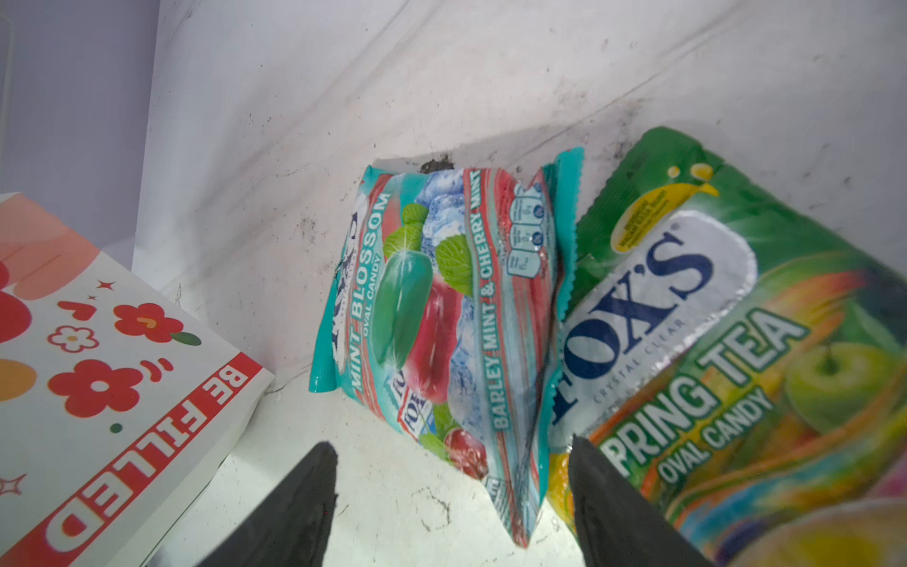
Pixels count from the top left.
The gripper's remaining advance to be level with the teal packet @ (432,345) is 39 millimetres.
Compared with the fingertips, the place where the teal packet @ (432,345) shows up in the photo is higher.
